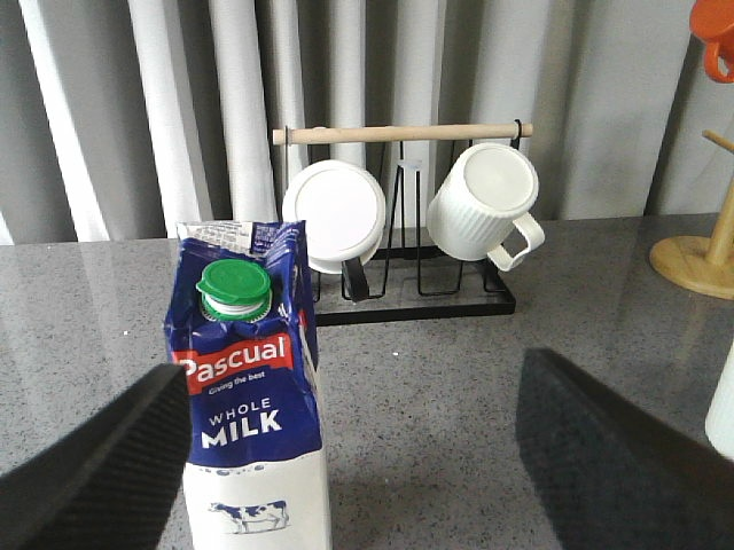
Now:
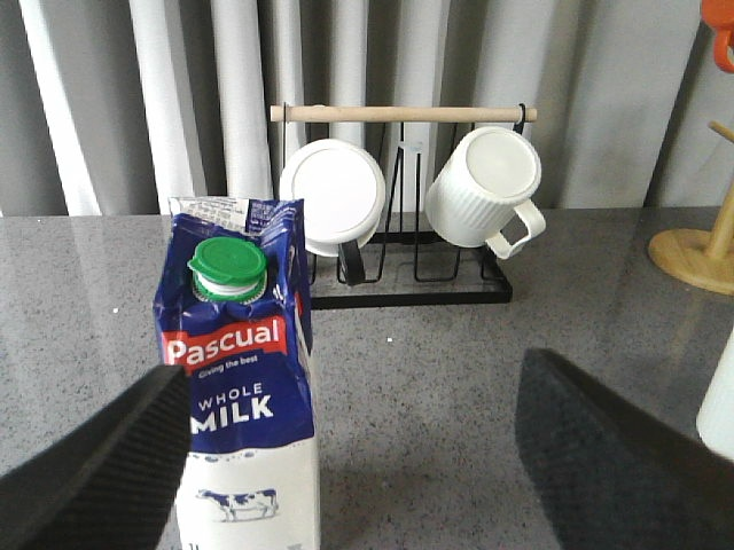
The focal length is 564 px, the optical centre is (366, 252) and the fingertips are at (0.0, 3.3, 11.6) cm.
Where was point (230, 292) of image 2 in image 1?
[237, 311]
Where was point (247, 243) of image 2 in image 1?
[252, 264]
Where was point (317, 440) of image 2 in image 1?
[325, 453]
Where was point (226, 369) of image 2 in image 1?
[235, 385]
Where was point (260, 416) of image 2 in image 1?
[269, 430]
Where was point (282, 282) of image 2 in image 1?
[287, 301]
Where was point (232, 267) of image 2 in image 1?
[238, 288]
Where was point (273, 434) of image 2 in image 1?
[282, 447]
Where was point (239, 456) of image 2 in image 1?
[249, 469]
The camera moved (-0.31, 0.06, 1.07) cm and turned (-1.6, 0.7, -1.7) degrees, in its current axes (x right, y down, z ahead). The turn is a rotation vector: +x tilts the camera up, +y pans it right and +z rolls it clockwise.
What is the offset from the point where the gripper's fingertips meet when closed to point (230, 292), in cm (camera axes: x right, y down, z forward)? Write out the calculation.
Same point in image 1: (237, 311)
Lens distortion: small
Corrected for the turn = (237, 311) rotated by (1.6, -0.7, 1.7) degrees = (229, 291)
Disparity in x = 229 − 230 = -1 px, too small to triangulate
Depth by eye ≈ 23.6 cm
Right of the camera = (x − centre x) × depth ÷ focal length = (230 − 366) × 23.6 ÷ 564 = -5.7 cm
Down from the camera = (y − centre y) × depth ÷ focal length = (292 − 252) × 23.6 ÷ 564 = 1.7 cm
Offset = (right, down, depth) − fingertips = (-5.7, 1.7, 23.6) − (0.0, 3.3, 11.6) = (-5.7, -1.6, 12.0) cm
Between the fingers? no
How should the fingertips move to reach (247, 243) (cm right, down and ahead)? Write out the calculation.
Same point in image 1: (252, 264)
Lens distortion: small
Corrected for the turn = (252, 264) rotated by (1.6, -0.7, 1.7) degrees = (245, 245)
Disparity in x = 245 − 247 = -2 px, too small to triangulate
Depth by eye ≈ 25.5 cm
Right of the camera = (x − centre x) × depth ÷ focal length = (247 − 366) × 25.5 ÷ 564 = -5.4 cm
Down from the camera = (y − centre y) × depth ÷ focal length = (243 − 252) × 25.5 ÷ 564 = -0.4 cm
Offset = (right, down, depth) − fingertips = (-5.4, -0.4, 25.5) − (0.0, 3.3, 11.6) = (-5.4, -3.7, 13.9) cm
Between the fingers? no
